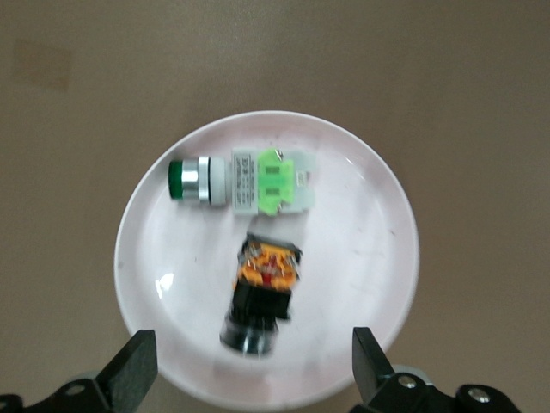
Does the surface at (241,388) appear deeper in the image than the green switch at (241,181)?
Yep.

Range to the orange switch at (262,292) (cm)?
~19.2 cm.

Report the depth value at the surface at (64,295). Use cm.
~20.4 cm.

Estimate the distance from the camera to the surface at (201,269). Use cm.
~21.2 cm.

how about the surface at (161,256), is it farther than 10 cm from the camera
Yep.

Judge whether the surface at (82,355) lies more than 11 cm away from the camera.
Yep.

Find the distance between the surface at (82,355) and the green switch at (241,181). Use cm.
~15.2 cm.

